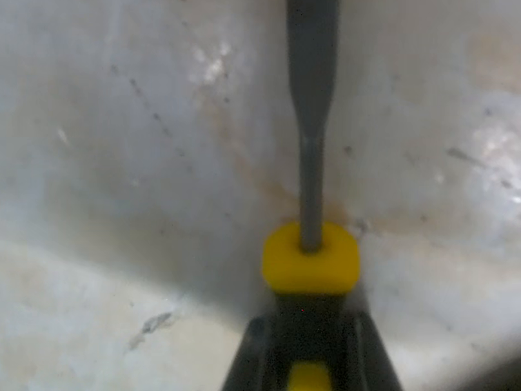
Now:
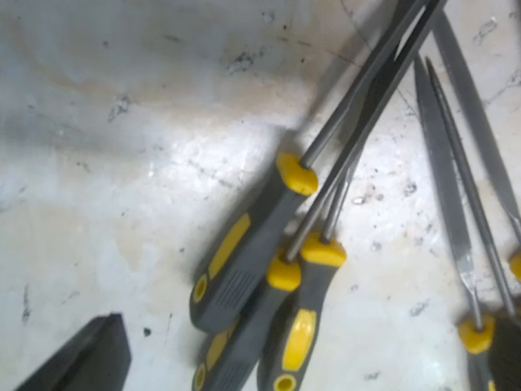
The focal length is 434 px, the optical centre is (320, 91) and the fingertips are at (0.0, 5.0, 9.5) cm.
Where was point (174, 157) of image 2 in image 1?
[413, 305]
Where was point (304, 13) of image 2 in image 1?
out of view
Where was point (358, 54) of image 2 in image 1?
out of view
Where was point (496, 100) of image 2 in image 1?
out of view
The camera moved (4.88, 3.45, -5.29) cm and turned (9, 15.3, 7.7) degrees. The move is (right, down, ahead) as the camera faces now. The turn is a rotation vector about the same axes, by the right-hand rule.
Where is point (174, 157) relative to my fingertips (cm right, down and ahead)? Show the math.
In image 1: (413, 305)
Lens distortion: small
With the camera's turn undone = (413, 305) rotated by (-9, -15.3, -7.7) degrees = (333, 381)
Parallax in y = 381 − 157 = 224 px
Pixels from centre = 381 − 91 = 290 px
Depth = (focal length × move down − pixels from centre × move ahead) / parallax = (434 × 3.45 − 290 × (-5.29)) / 224 = (1497.3 − (-1534.1)) / 224 = 3031.4 / 224 = 13.5 cm
Right of the camera ≈ -4.5 cm
Down from the camera ≈ 1.9 cm
Offset = (right, down, depth) − fingertips = (-4.5, 1.9, 13.5) − (0.0, 5.0, 9.5) = (-4.5, -3.1, 4.0) cm
If I closed now, would that point be between the fingertips? no
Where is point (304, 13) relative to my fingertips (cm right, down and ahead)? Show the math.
In image 1: out of view, so can't triangulate
Estimated depth ≈ 13.3 cm
Right of the camera ≈ -0.5 cm
Down from the camera ≈ -2.2 cm
Offset = (right, down, depth) − fingertips = (-0.5, -2.2, 13.3) − (0.0, 5.0, 9.5) = (-0.5, -7.2, 3.8) cm
If I closed now, would that point be between the fingertips? no
